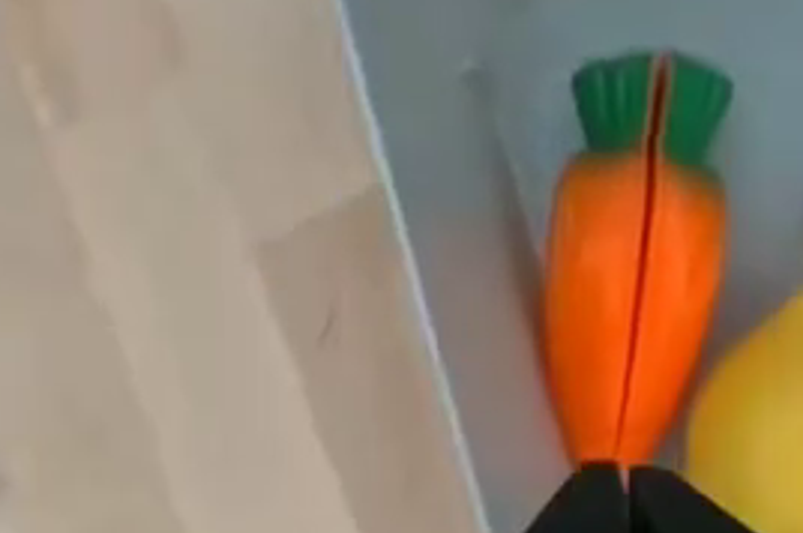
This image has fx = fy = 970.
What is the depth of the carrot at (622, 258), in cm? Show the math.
Real span ≈ 3.5 cm
Edges: (548, 254), (721, 264)
Span in pixels = √((721 - 548)² + (264 - 254)²) = 173 px
Depth = focal length × real span / span in pixels = 970 × 3.5 / 173 = 19.6 cm
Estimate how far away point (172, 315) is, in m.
0.25
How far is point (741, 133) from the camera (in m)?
0.22
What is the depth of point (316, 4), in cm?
24.3
